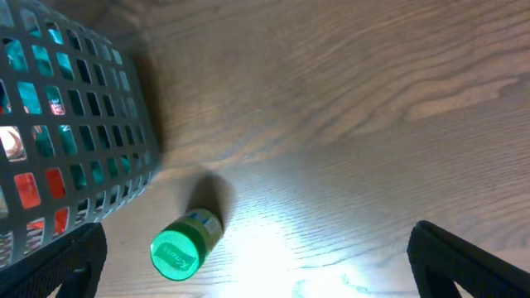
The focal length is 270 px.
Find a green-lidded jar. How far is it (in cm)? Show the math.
Position in the image: (183, 244)
Edge pixels: (169, 225), (204, 260)
Size in the image = sqrt((204 - 169)**2 + (260 - 225)**2) = 49 px
True size ~ 6.0 cm
Depth = focal length * true size / size in the image = 270 * 6.0 / 49 = 33.1 cm
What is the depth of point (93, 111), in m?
0.28
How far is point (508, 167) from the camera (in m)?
0.31
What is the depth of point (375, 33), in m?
0.32
